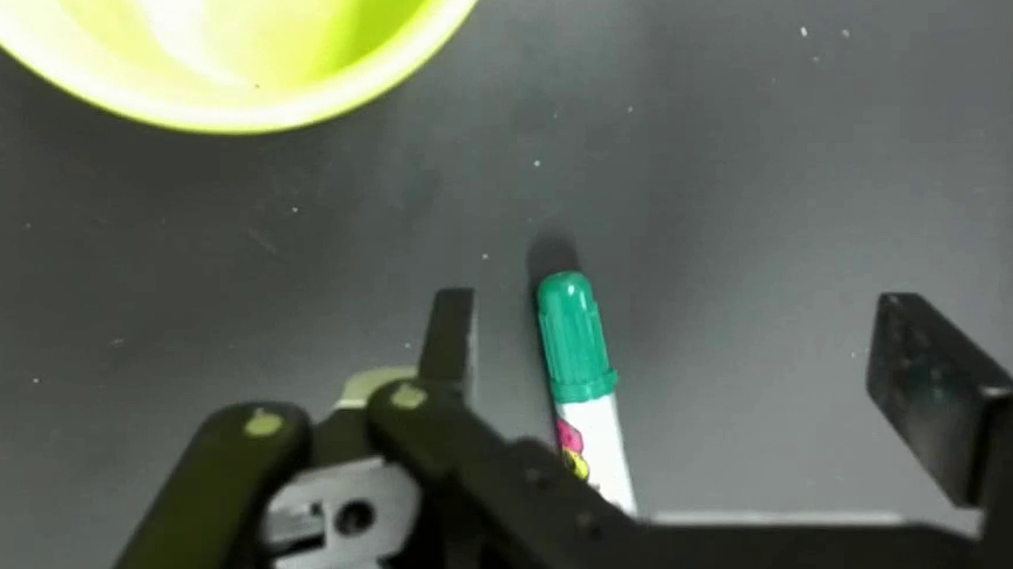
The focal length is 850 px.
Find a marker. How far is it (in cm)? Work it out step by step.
Pixel: (582, 376)
Endpoints: (553, 400), (614, 390)
Apparent size = √((614 − 553)² + (400 − 390)²) = 62 px
Real size ≈ 1.7 cm
Distance from the camera = focal length × real size ÷ apparent size = 850 × 1.7 ÷ 62 = 23.3 cm
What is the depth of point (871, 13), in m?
0.24
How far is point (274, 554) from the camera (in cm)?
10.2
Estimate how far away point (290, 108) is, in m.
0.13
